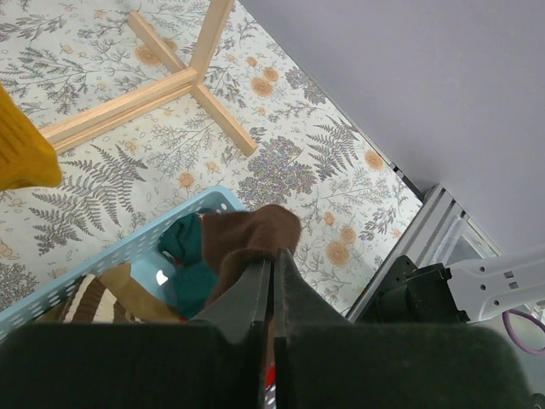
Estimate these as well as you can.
Find the distance between the light blue basket seen at (x=44, y=298) and the camera. (Unit: cm)
Answer: 29.8
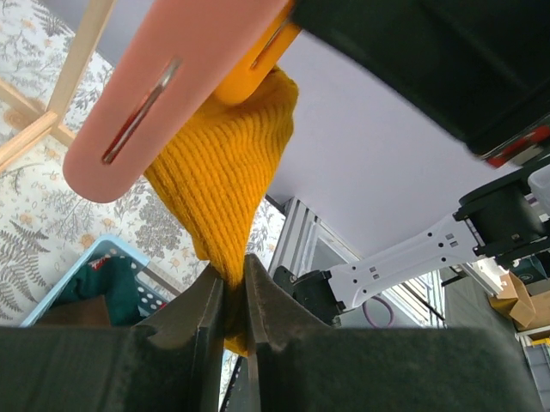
Find the distance between the mustard knitted sock seen at (x=219, y=172) and the camera. (Unit: cm)
Answer: 12.4
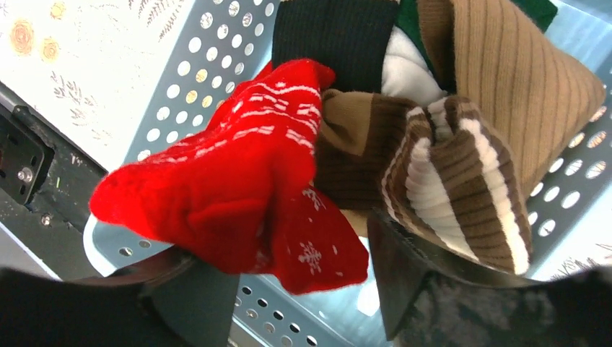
Find the distance between the red sock seen at (x=232, y=181) and the camera. (Unit: cm)
Answer: 9.7
